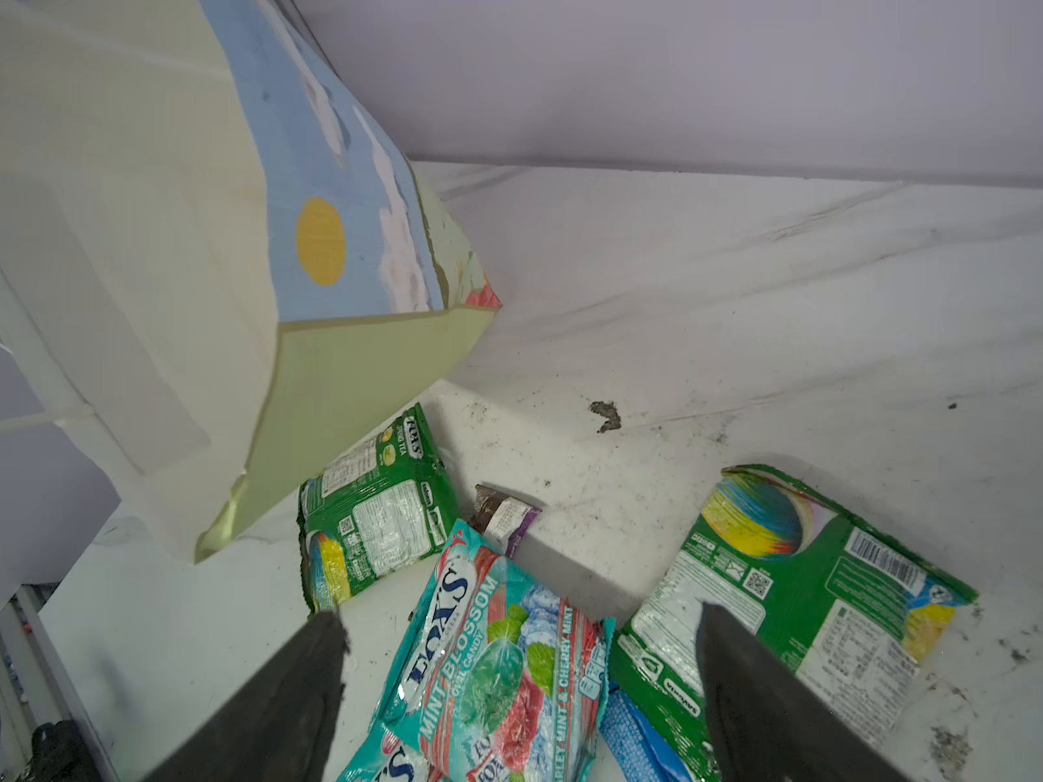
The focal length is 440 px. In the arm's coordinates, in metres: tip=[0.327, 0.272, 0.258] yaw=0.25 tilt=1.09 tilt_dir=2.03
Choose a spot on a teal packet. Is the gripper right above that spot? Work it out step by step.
Teal packet: pixel (497, 682)
Going straight down, the gripper lands at: (644, 663)
Gap right in the picture: about -0.086 m
Gap up in the picture: about -0.008 m
Picture right, in the arm's axes = (cos(yaw), sin(yaw)) = (cos(0.25), sin(0.25)) = (0.969, 0.247)
Picture up, in the arm's axes = (-sin(yaw), cos(yaw)) = (-0.247, 0.969)
Move = gap right * picture right + gap up * picture up = -0.086 * (0.969, 0.247) + (-0.008) * (-0.247, 0.969) = (-0.081, -0.029) m
Goal = tip + move = (0.327, 0.272) + (-0.081, -0.029) = (0.246, 0.243) m
Length of the move = sqrt((-0.081)^2 + (-0.029)^2) = 0.086 m
Lined up (within 0.02 m)? 0.086 >= 0.02, so no
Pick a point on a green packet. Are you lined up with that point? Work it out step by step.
Green packet: pixel (379, 511)
Going straight down, the gripper lands at: (644, 663)
Gap right in the picture: about -0.197 m
Gap up in the picture: about 0.106 m
Picture right, in the arm's axes = (cos(yaw), sin(yaw)) = (cos(0.25), sin(0.25)) = (0.969, 0.247)
Picture up, in the arm's axes = (-sin(yaw), cos(yaw)) = (-0.247, 0.969)
Move = gap right * picture right + gap up * picture up = -0.197 * (0.969, 0.247) + 0.106 * (-0.247, 0.969) = (-0.217, 0.054) m
Goal = tip + move = (0.327, 0.272) + (-0.217, 0.054) = (0.110, 0.326) m
Length of the move = sqrt((-0.217)^2 + 0.054^2) = 0.224 m
Lined up (within 0.02 m)? 0.224 >= 0.02, so no
